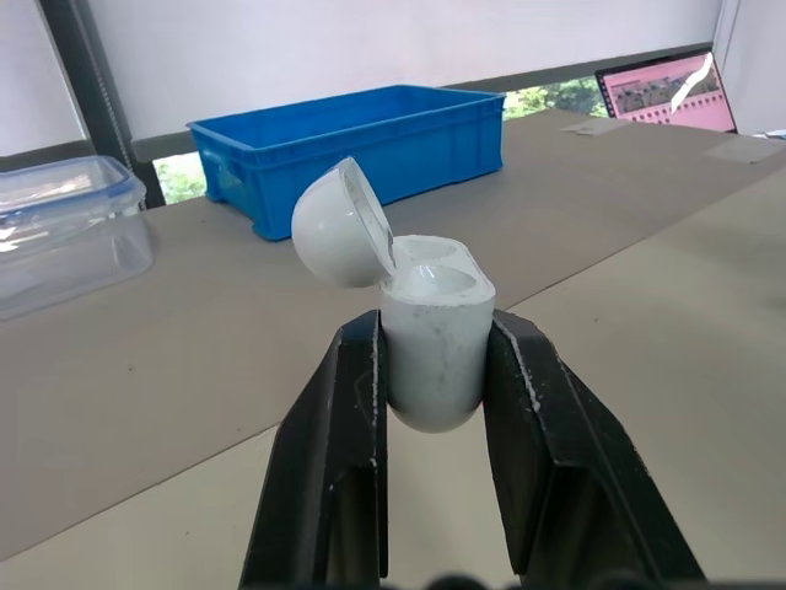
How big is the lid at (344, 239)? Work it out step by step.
Physical size ≈ 2.0 cm
Endpoints: (315, 182), (367, 285)
Size in the image = √((367 - 315)² + (285 - 182)²) = 115 px
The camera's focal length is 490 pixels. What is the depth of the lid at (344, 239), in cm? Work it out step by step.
Depth = focal length · physical size / size in the image = 490 · 2.0 / 115 = 8.5 cm
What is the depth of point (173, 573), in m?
0.173
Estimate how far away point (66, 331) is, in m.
0.344
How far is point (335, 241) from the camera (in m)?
0.083
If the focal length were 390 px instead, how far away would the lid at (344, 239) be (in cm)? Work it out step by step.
Depth = focal length · physical size / size in the image = 390 · 2.0 / 115 = 6.8 cm
